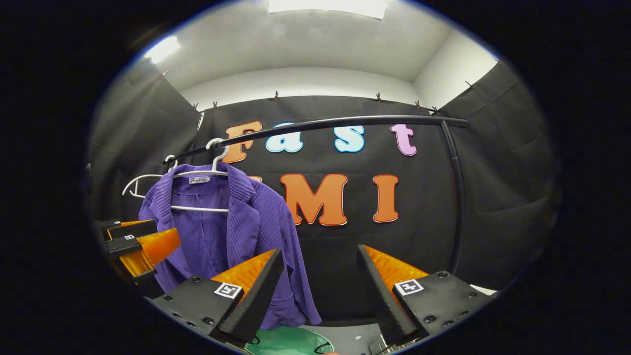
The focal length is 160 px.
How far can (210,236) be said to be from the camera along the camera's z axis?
0.32m

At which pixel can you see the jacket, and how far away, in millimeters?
(236, 231), 310 millimeters

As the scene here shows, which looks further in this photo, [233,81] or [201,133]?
[233,81]

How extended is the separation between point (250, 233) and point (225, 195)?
0.417 ft

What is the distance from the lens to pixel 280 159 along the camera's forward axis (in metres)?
0.94

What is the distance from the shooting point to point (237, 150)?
3.142ft

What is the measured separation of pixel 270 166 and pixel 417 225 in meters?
1.02

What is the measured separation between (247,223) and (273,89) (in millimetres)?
1928

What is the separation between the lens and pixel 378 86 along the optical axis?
1.69m

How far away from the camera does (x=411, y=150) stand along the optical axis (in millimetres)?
932

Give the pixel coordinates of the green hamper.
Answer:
[281,342]

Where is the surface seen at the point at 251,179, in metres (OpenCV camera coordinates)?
(-0.172, -0.006, 0.388)

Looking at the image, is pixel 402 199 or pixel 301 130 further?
pixel 402 199

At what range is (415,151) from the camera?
3.052 feet

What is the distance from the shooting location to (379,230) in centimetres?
83.8

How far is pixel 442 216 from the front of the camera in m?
0.83

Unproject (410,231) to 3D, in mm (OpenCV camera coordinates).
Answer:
(593, 359, 828)

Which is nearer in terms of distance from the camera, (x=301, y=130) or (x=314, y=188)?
(x=301, y=130)

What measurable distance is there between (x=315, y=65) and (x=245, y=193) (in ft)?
7.50
